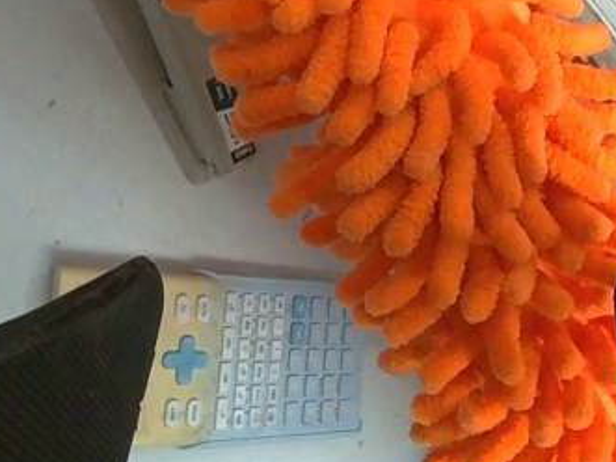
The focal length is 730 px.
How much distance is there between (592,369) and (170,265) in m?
0.234

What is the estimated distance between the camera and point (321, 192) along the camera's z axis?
0.542 ft

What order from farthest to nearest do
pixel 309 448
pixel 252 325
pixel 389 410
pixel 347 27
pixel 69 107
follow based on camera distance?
1. pixel 389 410
2. pixel 309 448
3. pixel 252 325
4. pixel 69 107
5. pixel 347 27

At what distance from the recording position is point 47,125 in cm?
32.7

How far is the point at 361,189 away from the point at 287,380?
0.761 ft

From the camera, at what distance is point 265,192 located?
0.383 metres

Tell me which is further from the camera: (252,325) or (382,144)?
(252,325)

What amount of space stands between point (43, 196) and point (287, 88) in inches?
7.97

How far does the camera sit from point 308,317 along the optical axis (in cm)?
37.7

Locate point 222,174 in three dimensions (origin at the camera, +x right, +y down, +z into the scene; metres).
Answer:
(-0.038, -0.026, 0.342)

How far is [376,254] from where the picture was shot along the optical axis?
0.170 m

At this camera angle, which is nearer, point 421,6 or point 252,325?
point 421,6

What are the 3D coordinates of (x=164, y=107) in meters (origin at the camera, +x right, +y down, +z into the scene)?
(-0.066, -0.058, 0.347)

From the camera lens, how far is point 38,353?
10.4 centimetres

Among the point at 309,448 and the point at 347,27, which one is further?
the point at 309,448

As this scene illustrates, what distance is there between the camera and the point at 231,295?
354 millimetres

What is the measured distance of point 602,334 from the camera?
159 millimetres

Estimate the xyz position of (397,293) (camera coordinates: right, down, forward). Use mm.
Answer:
(20, 14, 161)

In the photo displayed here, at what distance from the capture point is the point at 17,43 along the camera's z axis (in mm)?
321

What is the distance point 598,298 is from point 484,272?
0.027 meters

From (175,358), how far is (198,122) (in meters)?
0.106

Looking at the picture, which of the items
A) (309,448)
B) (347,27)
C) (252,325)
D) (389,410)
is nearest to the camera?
(347,27)

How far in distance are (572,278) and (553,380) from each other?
2.3cm
